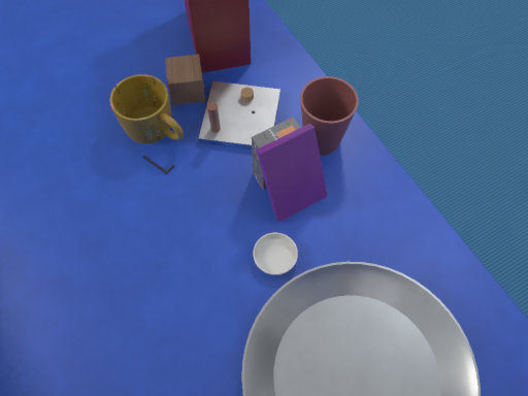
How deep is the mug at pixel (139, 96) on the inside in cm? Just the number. 6.3
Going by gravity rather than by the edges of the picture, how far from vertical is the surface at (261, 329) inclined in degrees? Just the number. 53
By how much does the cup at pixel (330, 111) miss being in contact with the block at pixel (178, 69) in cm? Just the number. 15.3
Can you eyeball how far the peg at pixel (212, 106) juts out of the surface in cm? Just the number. 5.2
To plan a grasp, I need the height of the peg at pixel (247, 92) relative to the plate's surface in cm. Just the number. 1.1
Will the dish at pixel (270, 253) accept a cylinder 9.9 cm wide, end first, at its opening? no
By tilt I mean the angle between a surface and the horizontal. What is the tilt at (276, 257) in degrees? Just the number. 0
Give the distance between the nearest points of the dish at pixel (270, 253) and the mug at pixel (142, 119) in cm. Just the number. 18.1
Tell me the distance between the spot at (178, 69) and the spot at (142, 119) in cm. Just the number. 10.7
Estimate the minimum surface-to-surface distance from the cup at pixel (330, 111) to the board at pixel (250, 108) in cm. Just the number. 4.3
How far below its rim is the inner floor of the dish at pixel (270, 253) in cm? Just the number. 0.9
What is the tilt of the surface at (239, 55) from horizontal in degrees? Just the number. 90
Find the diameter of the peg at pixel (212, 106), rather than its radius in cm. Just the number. 1.4
